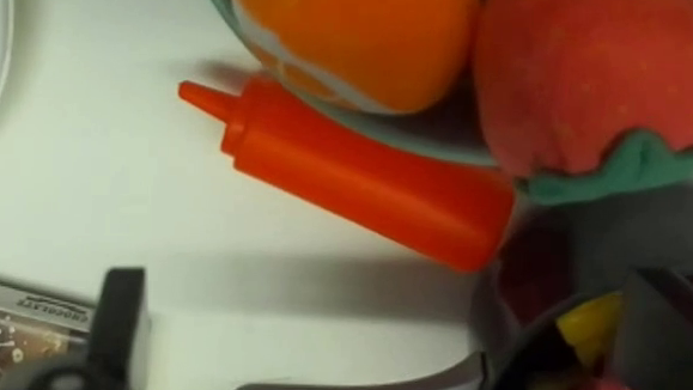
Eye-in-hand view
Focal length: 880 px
> Looking at this photo, what's the depth of the small chocolate box located at 2,347 in millimeters? Digits only.
327
> What's the camera's distance to the black pot located at 686,225 in millimeters? Digits only.
265
> Guess how far the red squeeze bottle located at 372,175 is from the lens. [millimeters] Digits only.
284
> Let me know the depth of the point at 127,262. [millimeters] Digits only.
332
> Could you tell me how far apart the red squeeze bottle located at 372,175 and the black pot located at 686,225 really are in millimeters? Digits only.
90
> What is the distance between the camera and the point at 368,29 in millimeters? Digits only.
186
